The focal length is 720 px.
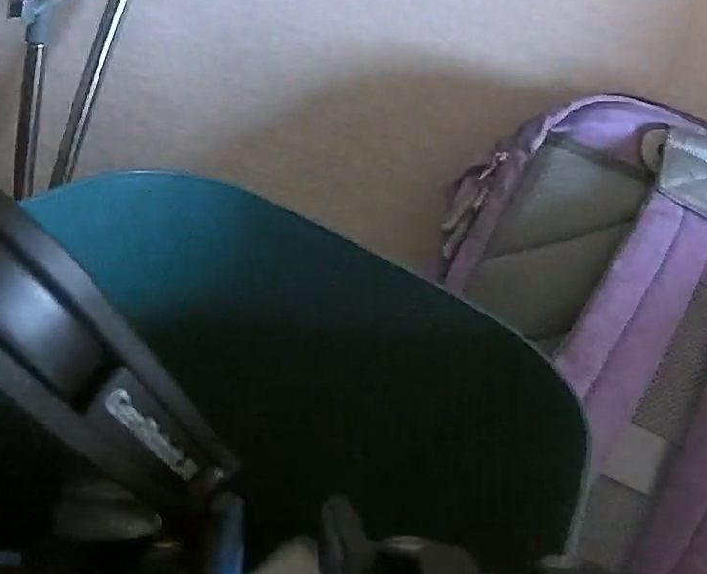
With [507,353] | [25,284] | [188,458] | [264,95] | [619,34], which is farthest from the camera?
[264,95]

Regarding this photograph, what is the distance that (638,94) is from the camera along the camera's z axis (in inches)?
18.66

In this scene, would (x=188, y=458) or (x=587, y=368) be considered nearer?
(x=188, y=458)

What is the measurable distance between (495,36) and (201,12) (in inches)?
9.08

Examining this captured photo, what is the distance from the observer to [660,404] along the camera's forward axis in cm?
40.3

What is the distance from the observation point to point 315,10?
0.515 m

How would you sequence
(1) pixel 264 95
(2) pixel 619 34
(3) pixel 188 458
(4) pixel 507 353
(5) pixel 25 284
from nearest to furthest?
(5) pixel 25 284
(3) pixel 188 458
(4) pixel 507 353
(2) pixel 619 34
(1) pixel 264 95

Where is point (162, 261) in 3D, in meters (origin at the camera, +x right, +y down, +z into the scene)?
(-0.087, -0.012, 0.322)

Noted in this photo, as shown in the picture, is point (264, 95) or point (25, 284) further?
point (264, 95)

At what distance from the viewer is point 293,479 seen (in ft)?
1.173

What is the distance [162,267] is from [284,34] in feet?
0.916

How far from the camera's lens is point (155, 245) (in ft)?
1.039

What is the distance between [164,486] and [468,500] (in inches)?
8.20

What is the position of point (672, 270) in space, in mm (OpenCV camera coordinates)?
(191, -12, 400)

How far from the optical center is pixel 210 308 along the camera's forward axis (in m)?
0.340

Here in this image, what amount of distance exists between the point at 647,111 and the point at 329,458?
29.6 cm

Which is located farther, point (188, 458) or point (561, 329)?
point (561, 329)

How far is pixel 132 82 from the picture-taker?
0.578 m

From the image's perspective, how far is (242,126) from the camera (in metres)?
0.571

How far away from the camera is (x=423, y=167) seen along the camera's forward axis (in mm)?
544

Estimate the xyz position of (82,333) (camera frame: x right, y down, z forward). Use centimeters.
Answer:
(-3.8, 0.6, 9.5)

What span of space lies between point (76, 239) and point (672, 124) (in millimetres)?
360

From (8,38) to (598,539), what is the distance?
0.643 metres
